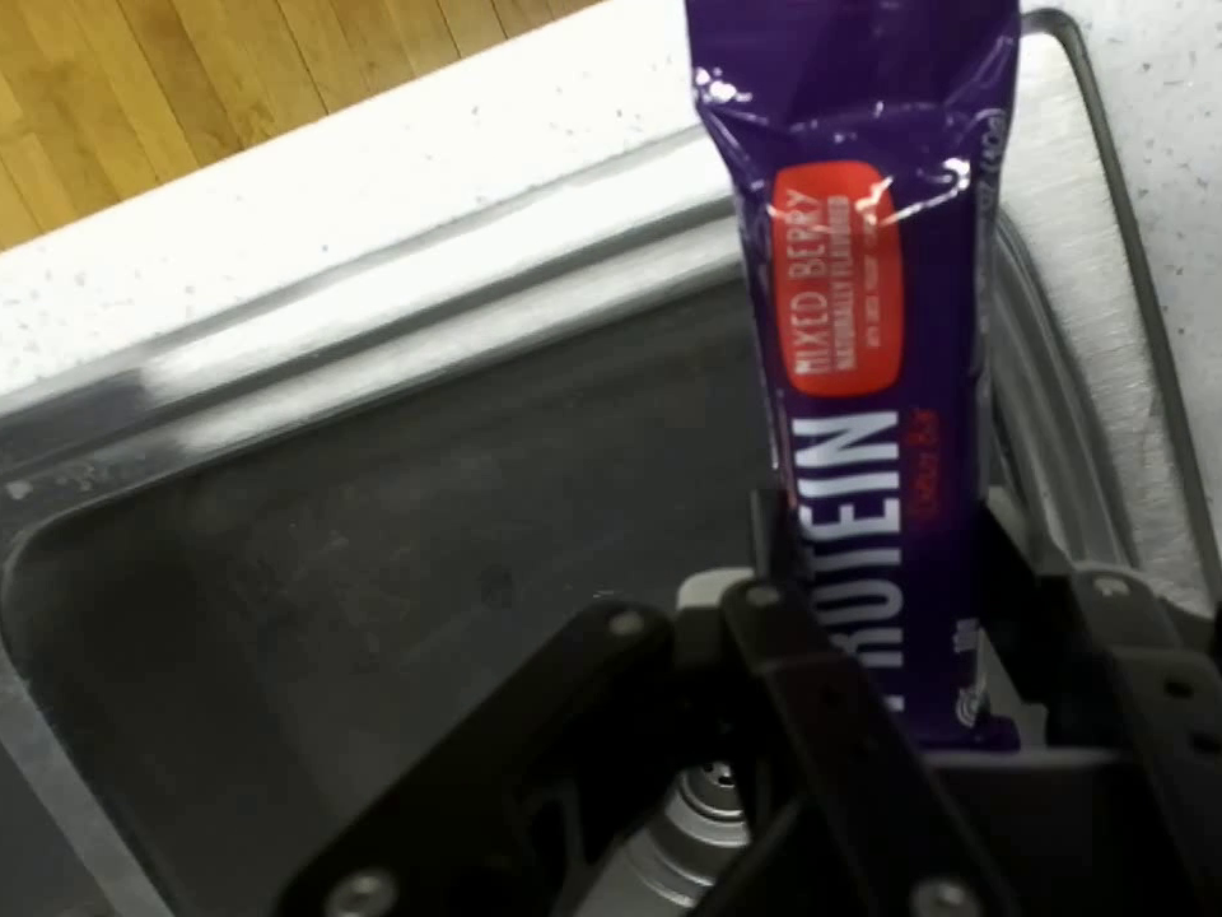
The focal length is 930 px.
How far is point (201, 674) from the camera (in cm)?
42.2
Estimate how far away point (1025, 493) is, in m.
0.292
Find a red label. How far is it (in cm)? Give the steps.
Location: (838, 256)
Opposite edges: (834, 162), (841, 396)
Size in the image = √((841 − 834)² + (396 − 162)²) = 234 px
True size ≈ 3.4 cm
Depth = focal length × true size ÷ size in the image = 930 × 3.4 ÷ 234 = 13.5 cm
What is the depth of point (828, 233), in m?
0.131
